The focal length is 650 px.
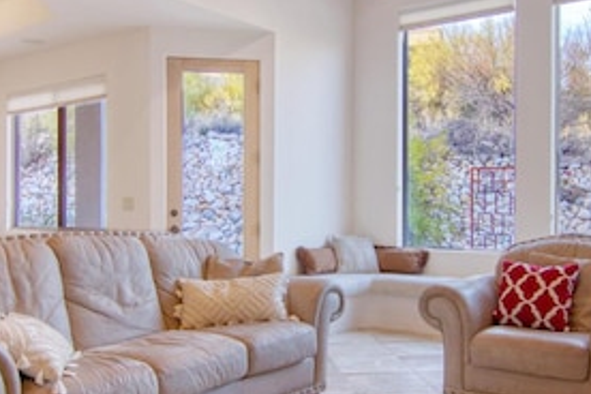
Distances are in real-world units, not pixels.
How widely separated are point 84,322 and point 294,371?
111 centimetres

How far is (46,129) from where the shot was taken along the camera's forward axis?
6.65 m

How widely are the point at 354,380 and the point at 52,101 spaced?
4167 millimetres

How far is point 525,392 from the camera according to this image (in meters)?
3.29

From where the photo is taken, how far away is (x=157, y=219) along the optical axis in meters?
5.32

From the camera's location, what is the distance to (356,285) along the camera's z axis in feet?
18.3

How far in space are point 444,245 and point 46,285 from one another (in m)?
3.73

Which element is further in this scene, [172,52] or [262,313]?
[172,52]

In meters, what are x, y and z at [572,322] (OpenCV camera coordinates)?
(1.52, 0.69, 3.51)

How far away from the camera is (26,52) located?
668 centimetres

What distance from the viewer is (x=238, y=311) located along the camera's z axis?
3.50 m

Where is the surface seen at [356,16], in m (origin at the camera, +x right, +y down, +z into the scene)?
(0.60, -1.76, 6.37)

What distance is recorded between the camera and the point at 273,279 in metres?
3.66

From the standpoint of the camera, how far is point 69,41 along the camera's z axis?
20.2 feet

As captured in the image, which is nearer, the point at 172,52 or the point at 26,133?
the point at 172,52

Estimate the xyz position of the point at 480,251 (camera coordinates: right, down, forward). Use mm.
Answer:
(1610, 476, 5591)

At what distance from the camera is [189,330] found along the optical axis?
337 centimetres

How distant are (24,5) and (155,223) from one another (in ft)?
7.38

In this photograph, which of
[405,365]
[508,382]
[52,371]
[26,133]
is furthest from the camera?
[26,133]

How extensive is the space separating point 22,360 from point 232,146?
11.0ft

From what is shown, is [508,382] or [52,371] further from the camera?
[508,382]

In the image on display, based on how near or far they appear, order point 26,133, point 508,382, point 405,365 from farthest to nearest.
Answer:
point 26,133
point 405,365
point 508,382

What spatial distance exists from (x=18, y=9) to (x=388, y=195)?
3672mm
